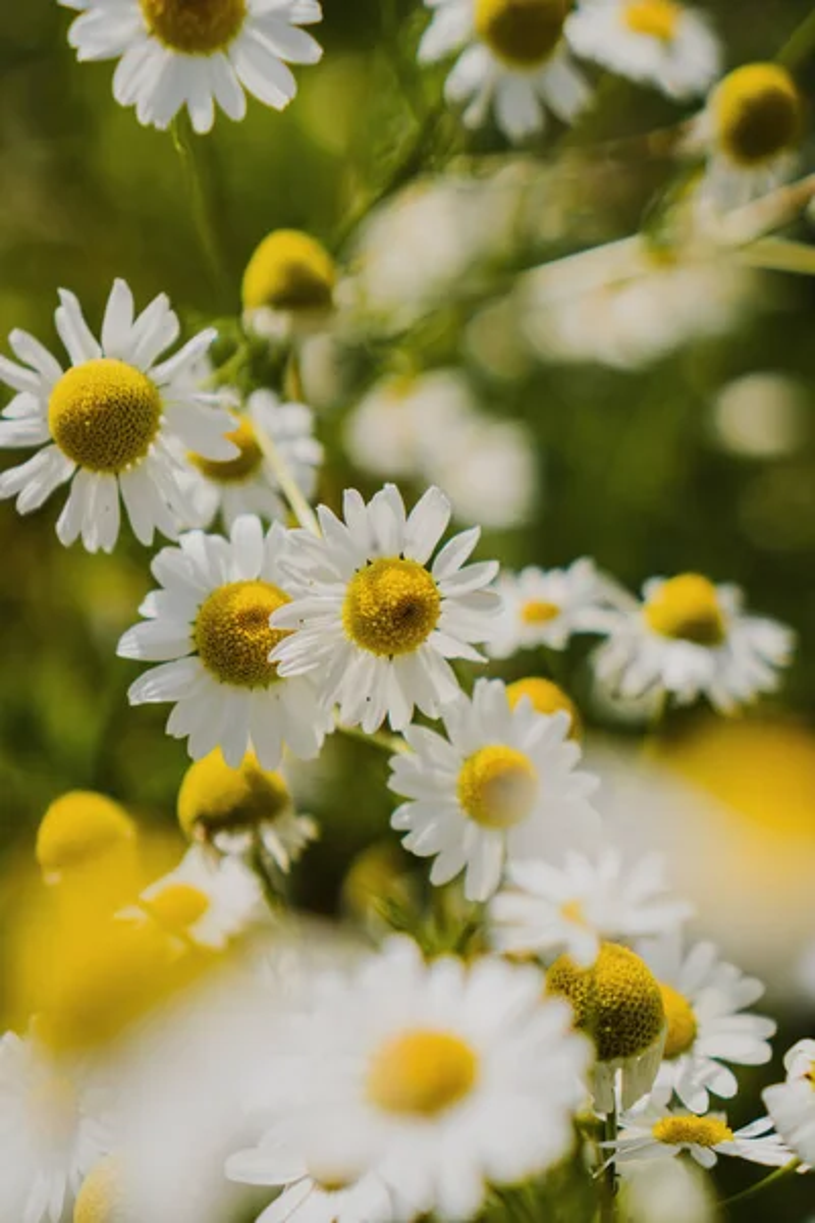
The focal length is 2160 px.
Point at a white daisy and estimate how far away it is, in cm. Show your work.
Pixel: (435, 1075)
Edge pixels: (276, 1067), (581, 1087)
Apparent size = √((581 - 276)² + (1087 - 1067)²) = 306 px
Actual size ≈ 2.1 cm
Depth = focal length × actual size / apparent size = 2160 × 2.1 / 306 = 14.8 cm
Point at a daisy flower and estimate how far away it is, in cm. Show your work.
Pixel: (223, 649)
Edge pixels: (196, 530), (263, 767)
Apparent size = √((263 - 196)² + (767 - 530)²) = 246 px
Actual size ≈ 2.1 cm
Depth = focal length × actual size / apparent size = 2160 × 2.1 / 246 = 18.4 cm
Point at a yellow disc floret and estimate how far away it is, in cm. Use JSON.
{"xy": [612, 1001], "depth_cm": 17.1}
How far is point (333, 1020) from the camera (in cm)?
15.4
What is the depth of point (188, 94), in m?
0.201
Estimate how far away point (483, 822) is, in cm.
18.8
